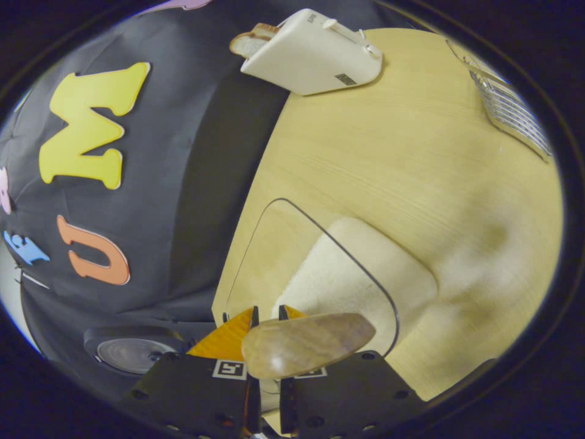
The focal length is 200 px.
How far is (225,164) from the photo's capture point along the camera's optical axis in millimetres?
454

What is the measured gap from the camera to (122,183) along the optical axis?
34.4cm

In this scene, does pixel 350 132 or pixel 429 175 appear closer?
pixel 429 175

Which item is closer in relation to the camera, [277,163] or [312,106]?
[312,106]

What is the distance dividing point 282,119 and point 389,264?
1.448 feet

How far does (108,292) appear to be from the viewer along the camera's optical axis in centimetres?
47.7

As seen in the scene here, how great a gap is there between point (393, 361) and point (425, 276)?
0.14 m

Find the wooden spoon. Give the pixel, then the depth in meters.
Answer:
[305, 344], 0.062 meters

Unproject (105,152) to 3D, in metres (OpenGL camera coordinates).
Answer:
(-0.403, 0.192, -0.276)

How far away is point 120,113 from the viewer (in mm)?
242

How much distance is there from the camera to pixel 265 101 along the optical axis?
398 mm

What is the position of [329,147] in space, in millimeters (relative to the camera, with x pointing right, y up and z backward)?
(68, 142, -328)

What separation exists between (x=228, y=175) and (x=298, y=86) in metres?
0.30

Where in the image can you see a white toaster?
[314,52]

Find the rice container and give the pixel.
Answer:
(342,274)

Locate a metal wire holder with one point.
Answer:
(512, 107)

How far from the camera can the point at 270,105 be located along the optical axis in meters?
0.41

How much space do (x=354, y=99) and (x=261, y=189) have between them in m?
0.32

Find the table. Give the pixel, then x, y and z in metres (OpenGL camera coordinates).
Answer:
(397, 153), at (0.141, 0.102, -0.230)

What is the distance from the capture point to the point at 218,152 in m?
0.42

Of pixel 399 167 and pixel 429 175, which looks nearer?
pixel 429 175

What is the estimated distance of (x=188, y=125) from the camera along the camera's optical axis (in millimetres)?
345
